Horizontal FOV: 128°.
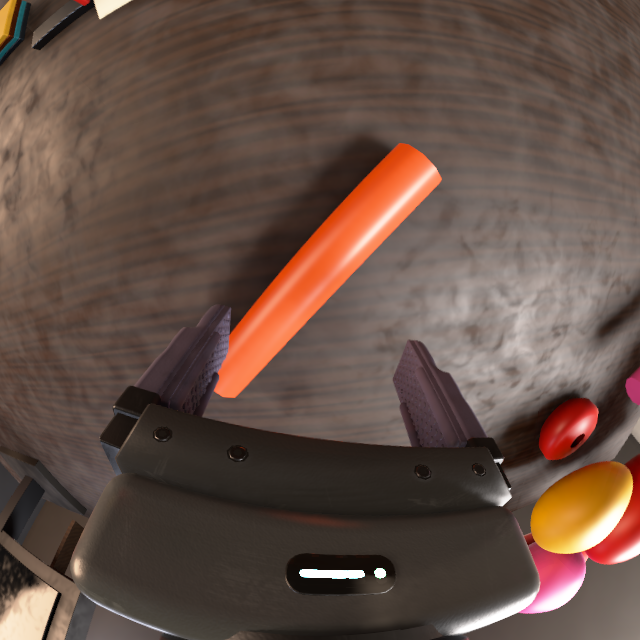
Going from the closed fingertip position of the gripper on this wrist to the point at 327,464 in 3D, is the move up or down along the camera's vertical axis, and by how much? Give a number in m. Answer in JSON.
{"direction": "down", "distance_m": 0.018}

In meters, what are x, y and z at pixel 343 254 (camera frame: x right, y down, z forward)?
(0.015, -0.042, 0.181)

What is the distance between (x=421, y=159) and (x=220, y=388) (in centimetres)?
23.0

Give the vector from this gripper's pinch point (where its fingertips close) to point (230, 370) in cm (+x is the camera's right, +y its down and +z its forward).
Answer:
(-7.0, 2.6, 6.7)

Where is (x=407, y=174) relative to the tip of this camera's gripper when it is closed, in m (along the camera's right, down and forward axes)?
(0.056, -0.105, 0.005)

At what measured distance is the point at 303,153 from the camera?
18.6cm

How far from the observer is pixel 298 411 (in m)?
0.29

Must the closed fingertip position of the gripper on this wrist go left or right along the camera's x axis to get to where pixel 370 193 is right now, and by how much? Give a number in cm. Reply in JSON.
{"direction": "right", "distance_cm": 3.4}

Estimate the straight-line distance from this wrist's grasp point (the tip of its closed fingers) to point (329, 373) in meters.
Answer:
0.12

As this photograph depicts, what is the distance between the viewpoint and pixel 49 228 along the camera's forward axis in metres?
0.20

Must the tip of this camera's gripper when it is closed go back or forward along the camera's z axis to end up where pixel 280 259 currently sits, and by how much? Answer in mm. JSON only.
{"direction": "forward", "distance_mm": 69}

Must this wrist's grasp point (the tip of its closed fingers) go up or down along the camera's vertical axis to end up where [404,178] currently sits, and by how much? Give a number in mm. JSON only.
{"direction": "up", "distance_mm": 102}

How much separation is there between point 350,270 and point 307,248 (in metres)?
0.03

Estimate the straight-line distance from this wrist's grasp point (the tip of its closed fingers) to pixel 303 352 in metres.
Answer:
0.11

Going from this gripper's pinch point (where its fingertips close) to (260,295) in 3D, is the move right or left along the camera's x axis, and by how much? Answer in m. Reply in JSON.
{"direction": "left", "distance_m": 0.048}

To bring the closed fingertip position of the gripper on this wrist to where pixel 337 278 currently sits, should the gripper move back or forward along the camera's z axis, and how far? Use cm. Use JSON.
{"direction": "forward", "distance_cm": 3.8}

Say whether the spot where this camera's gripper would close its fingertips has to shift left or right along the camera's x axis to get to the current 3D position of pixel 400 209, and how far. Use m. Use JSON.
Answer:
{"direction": "right", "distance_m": 0.053}

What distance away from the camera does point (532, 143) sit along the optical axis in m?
0.17

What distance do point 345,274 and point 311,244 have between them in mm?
31

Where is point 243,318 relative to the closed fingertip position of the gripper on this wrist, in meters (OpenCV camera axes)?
(-0.058, -0.015, 0.067)
